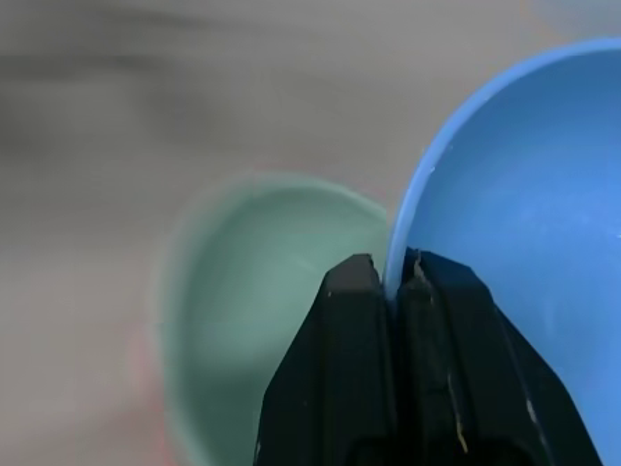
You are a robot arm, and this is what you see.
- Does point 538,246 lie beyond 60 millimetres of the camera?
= yes
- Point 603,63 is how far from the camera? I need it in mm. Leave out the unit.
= 107
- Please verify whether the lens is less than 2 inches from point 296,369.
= no
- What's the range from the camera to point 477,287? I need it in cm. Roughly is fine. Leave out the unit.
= 8
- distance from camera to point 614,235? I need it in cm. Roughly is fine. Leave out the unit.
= 13
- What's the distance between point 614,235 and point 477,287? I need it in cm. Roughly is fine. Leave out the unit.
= 7
